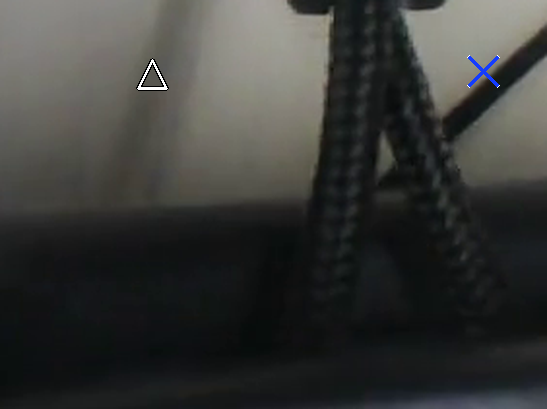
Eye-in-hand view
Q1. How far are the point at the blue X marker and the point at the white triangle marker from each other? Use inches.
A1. I get 3.8 inches.

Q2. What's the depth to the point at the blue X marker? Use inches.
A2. Its depth is about 11.1 inches.

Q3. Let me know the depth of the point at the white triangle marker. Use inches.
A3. Somewhere near 10.5 inches.

